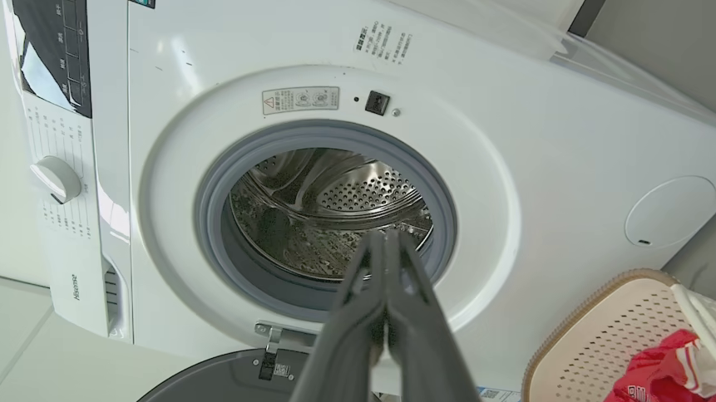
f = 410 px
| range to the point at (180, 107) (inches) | 17.1 |
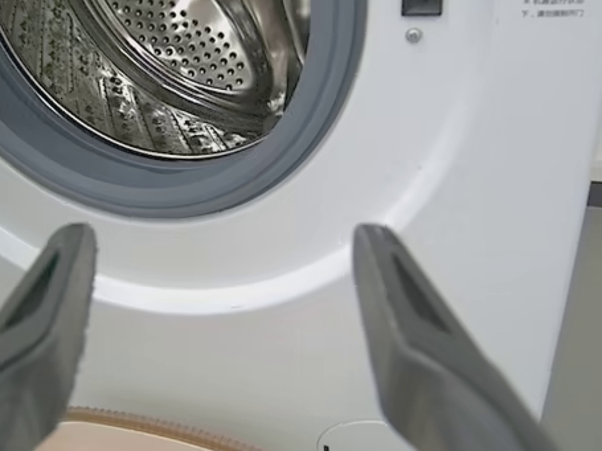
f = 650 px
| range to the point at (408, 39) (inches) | 15.3 |
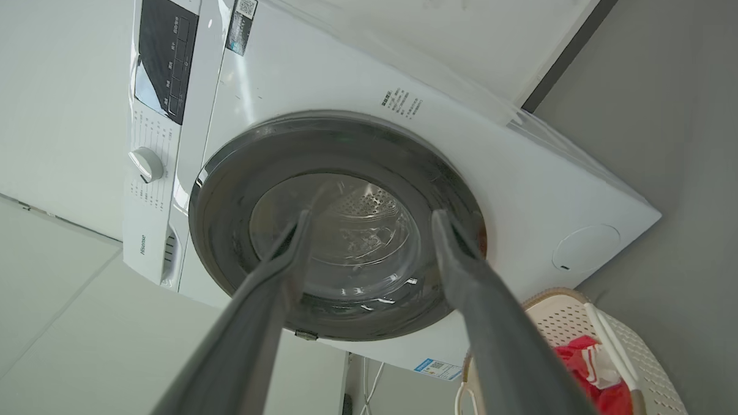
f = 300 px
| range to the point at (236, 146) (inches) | 15.4 |
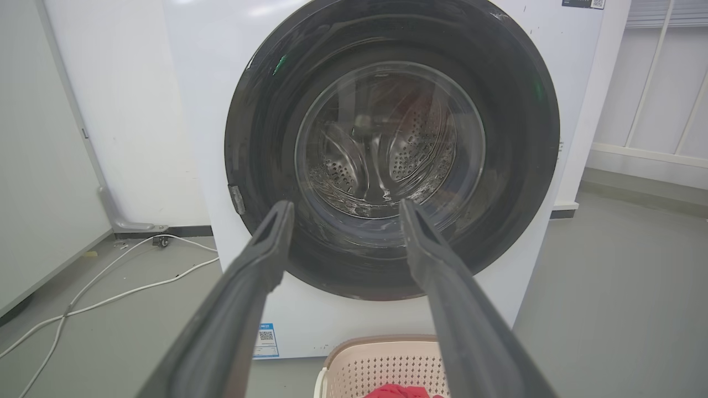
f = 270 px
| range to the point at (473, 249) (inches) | 18.2 |
